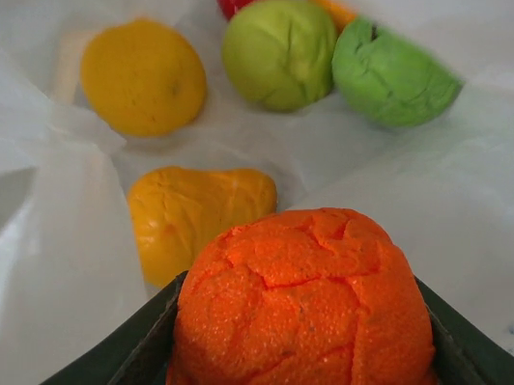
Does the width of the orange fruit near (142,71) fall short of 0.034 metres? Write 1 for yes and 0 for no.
0
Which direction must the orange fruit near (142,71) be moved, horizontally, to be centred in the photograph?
right
